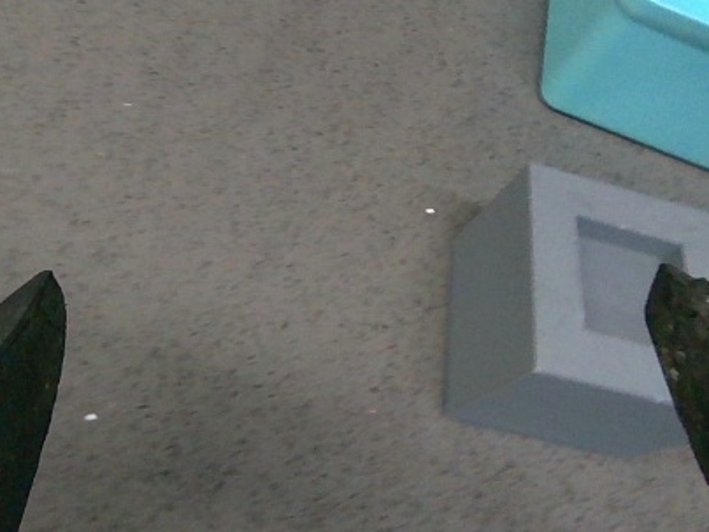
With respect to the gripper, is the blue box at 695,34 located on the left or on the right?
right
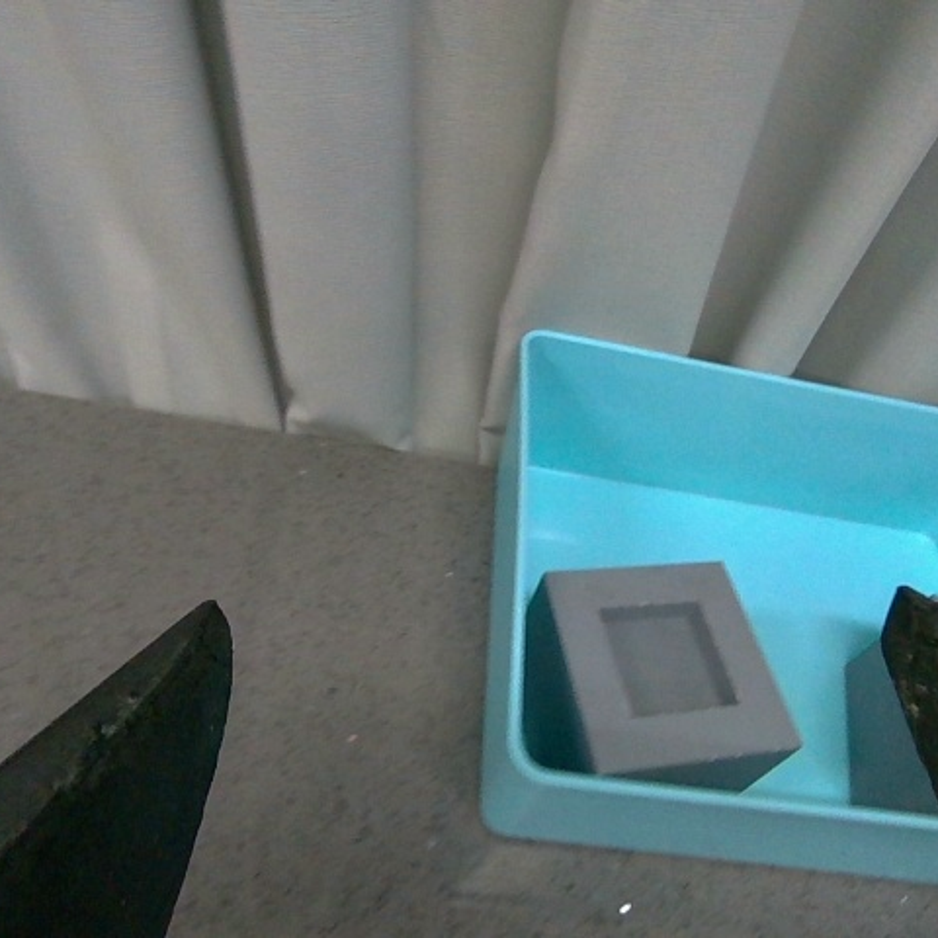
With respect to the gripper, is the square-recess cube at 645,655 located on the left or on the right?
right
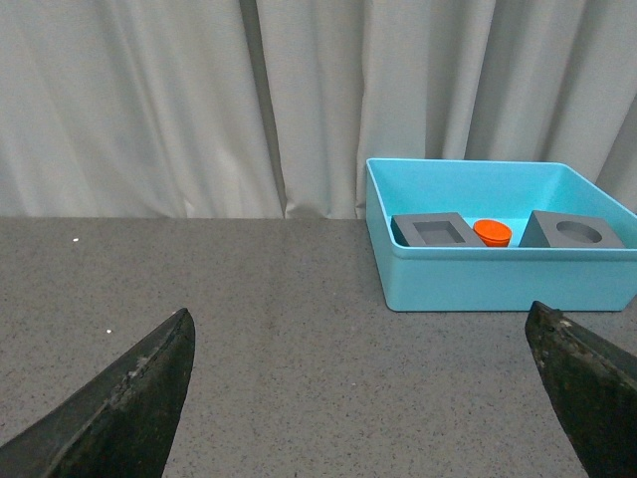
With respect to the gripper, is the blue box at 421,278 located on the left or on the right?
right
